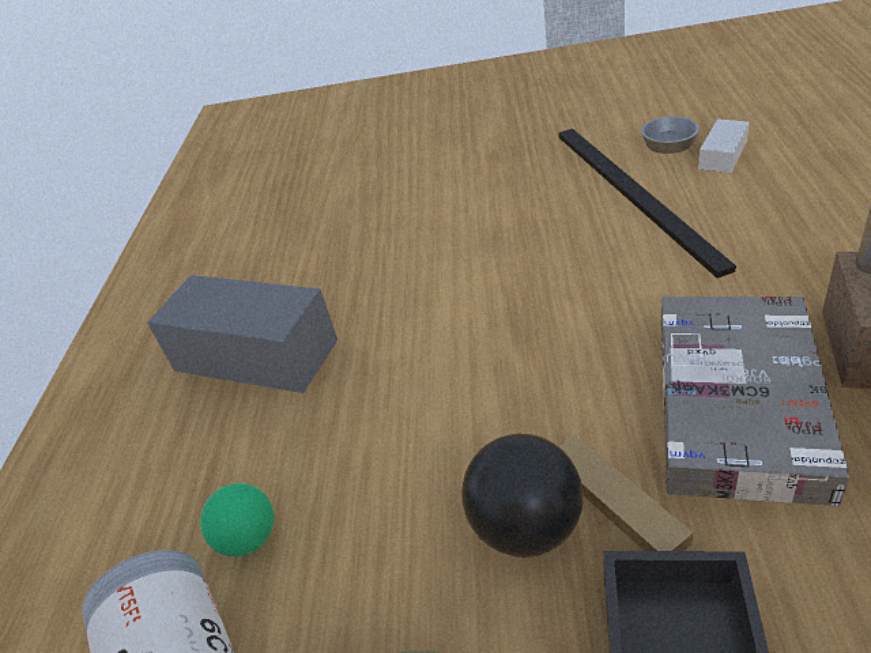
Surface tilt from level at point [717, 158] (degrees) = 89
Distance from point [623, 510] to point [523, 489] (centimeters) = 8
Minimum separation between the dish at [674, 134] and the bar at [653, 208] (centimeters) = 4
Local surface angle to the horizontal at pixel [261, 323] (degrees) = 0
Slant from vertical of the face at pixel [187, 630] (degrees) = 52
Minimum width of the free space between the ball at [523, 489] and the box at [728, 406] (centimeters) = 5
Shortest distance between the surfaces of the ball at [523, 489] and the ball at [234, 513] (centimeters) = 12
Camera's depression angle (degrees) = 41
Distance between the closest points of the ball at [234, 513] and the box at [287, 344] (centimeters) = 10
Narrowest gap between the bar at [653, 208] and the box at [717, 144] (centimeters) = 6
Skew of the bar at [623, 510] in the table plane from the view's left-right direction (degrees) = 55
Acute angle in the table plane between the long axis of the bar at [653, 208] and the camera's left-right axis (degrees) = 72
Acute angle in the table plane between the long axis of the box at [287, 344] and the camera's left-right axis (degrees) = 20
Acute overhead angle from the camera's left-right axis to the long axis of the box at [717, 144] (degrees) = 60
